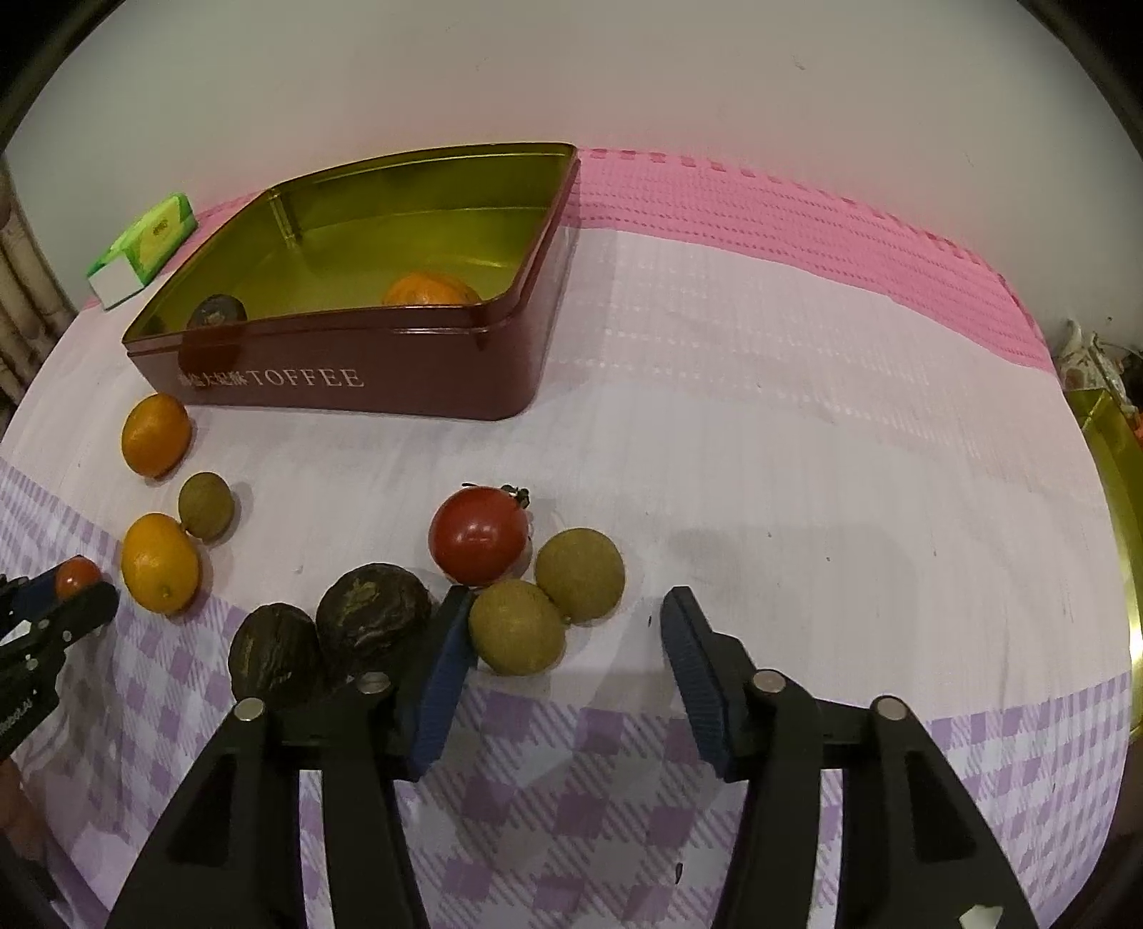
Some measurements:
- If the image is given a quarter turn clockwise, would the tomato at <478, 534> end up below or above the dark fruit at <276, 666>?
A) above B) below
- B) below
- If the dark fruit at <276, 666> were shoved to the right across the picture, would it head toward the edge or the middle?
A) the middle B) the edge
- A) the middle
